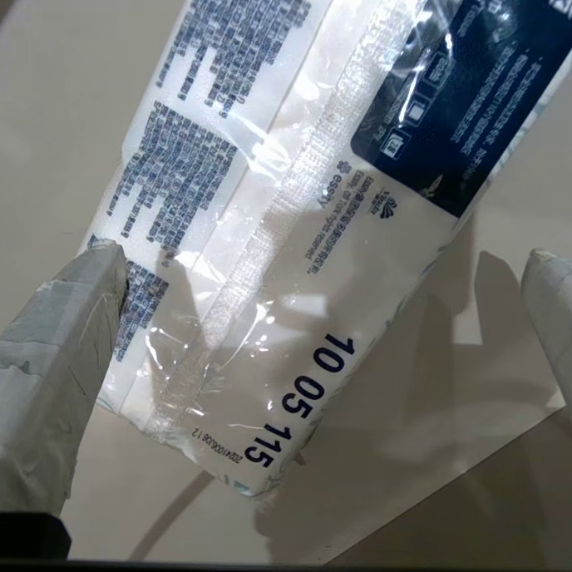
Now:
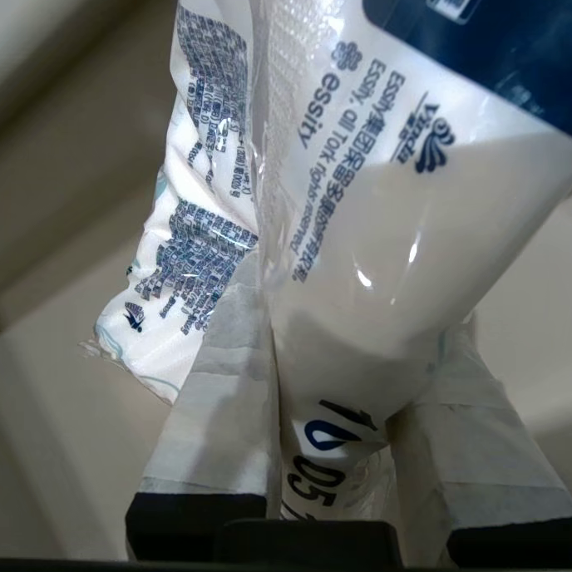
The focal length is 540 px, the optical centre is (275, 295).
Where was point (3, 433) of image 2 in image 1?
out of view
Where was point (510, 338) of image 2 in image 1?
hidden
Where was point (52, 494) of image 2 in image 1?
out of view
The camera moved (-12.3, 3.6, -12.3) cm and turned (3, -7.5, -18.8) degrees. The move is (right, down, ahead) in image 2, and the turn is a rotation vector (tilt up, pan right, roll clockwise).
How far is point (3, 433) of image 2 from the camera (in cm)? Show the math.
Match in image 1: out of view, so can't triangulate
Estimated depth ≈ 47.9 cm
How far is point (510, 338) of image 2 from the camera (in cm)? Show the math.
Match in image 1: hidden, so can't triangulate
Estimated depth ≈ 32.8 cm
